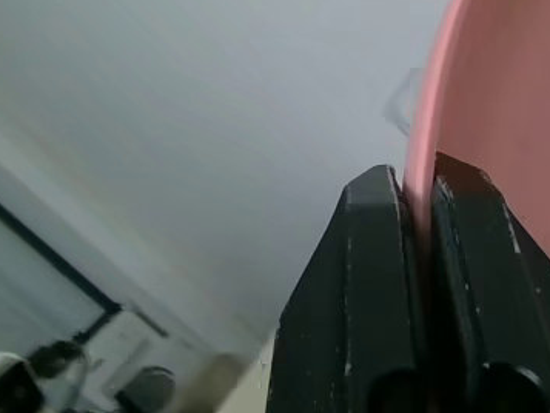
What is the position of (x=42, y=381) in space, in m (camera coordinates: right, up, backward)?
(-0.142, -0.107, -0.411)

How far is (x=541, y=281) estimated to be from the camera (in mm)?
64

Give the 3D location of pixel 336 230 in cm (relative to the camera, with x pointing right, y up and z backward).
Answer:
(0.8, -0.3, -7.6)

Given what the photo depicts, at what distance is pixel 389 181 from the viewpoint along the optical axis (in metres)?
0.081

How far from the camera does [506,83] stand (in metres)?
0.114

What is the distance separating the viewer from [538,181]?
119 millimetres

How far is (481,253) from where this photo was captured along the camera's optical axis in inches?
2.63

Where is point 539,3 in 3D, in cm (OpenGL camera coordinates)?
(5.4, 4.1, -11.6)

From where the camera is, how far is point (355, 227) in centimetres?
7.3

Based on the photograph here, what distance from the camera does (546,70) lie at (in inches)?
4.73

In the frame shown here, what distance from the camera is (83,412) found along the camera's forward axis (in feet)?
1.354

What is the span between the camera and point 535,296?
0.063m
